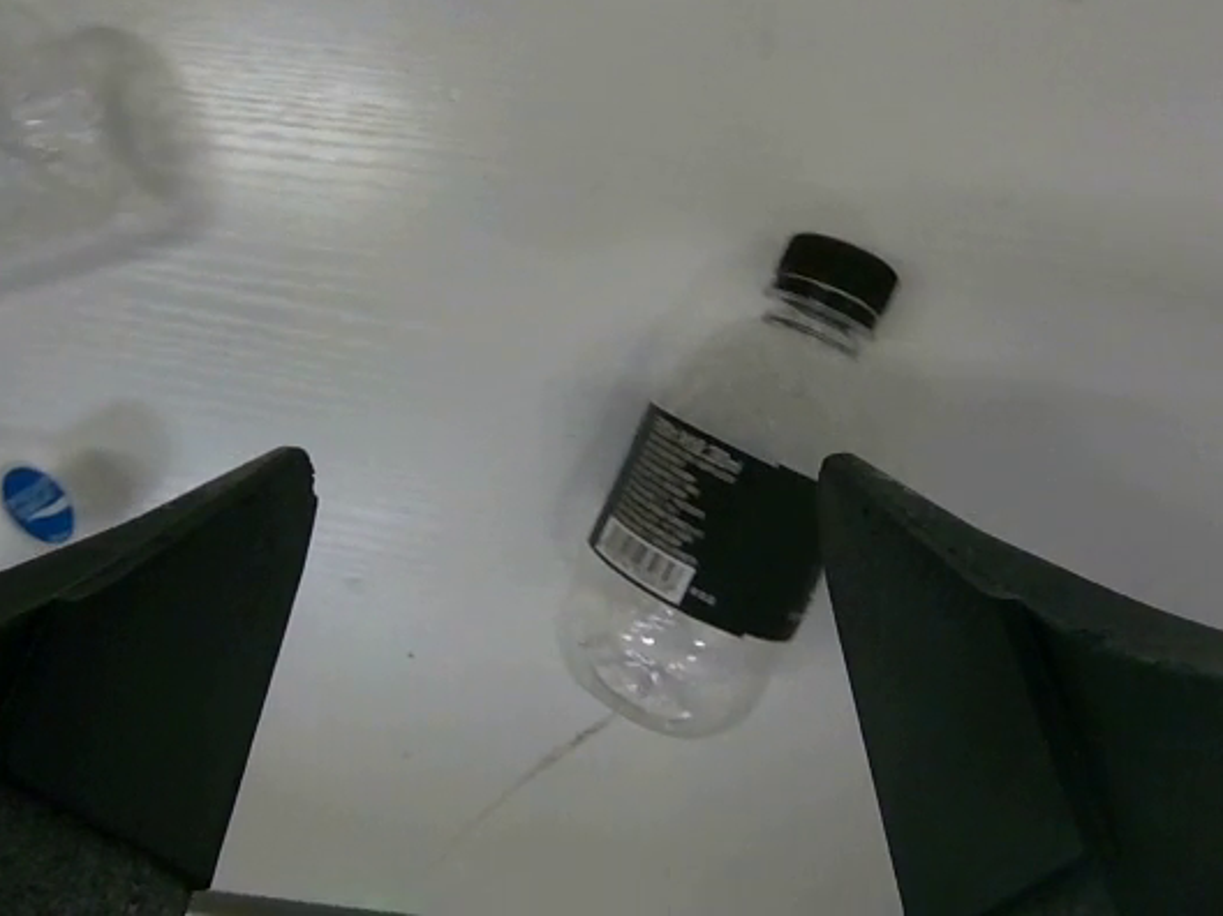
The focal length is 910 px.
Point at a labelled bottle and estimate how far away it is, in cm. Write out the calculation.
Location: (701, 567)
Opposite edges: (632, 717), (848, 243)
Size in the image = sqrt((848 - 632)^2 + (717 - 243)^2) = 521 px
True size ≈ 13.5 cm
Depth = focal length * true size / size in the image = 910 * 13.5 / 521 = 23.6 cm
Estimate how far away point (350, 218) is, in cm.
26.2
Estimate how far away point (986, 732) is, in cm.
8.5
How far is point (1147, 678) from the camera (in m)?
0.061
